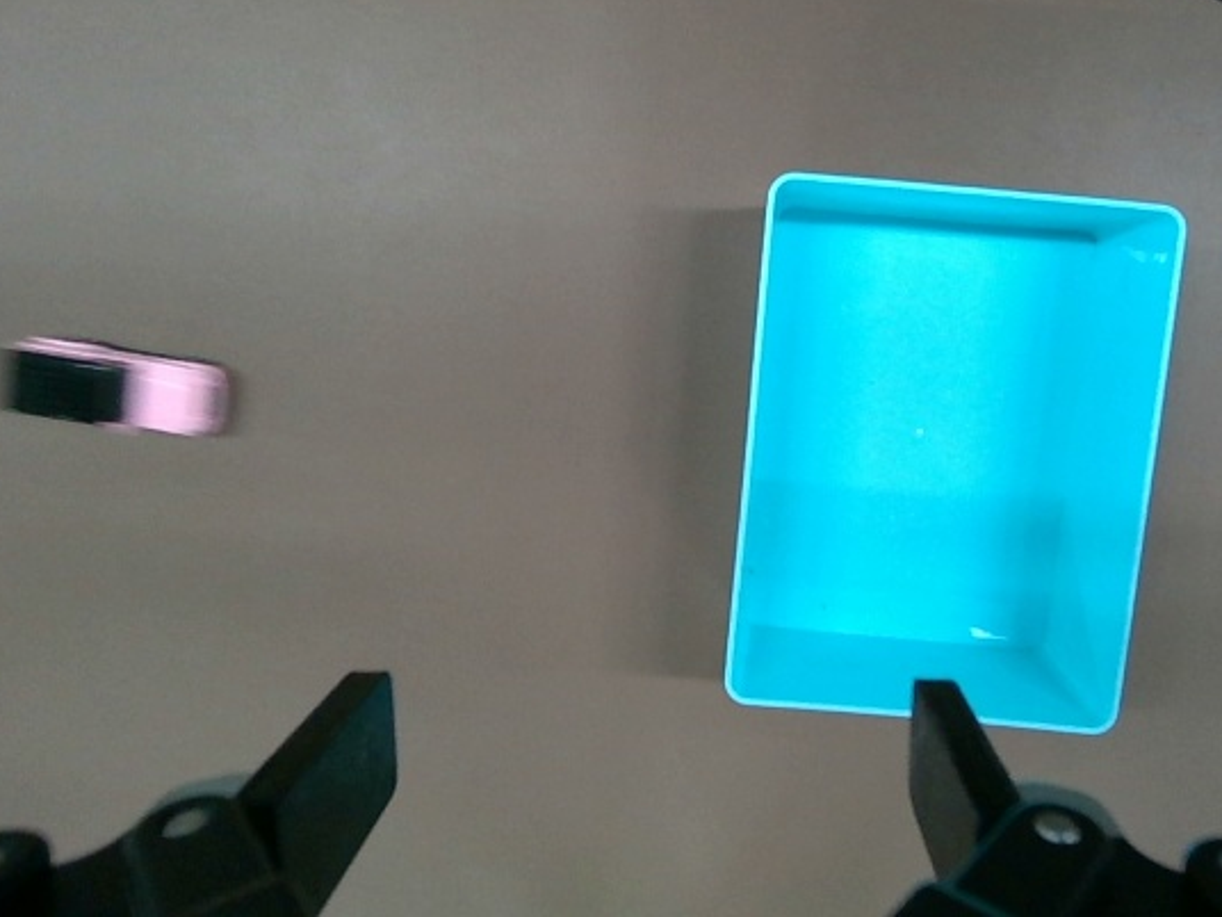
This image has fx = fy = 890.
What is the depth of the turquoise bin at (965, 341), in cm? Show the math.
Real size: about 25.8 cm
Edges: (749, 435), (1151, 472)
Size in the image = sqrt((1151 - 749)^2 + (472 - 435)^2) = 404 px
Depth = focal length * real size / size in the image = 890 * 25.8 / 404 = 56.8 cm
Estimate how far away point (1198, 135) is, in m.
0.599
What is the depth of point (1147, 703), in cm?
63.8
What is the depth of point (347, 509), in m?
0.636
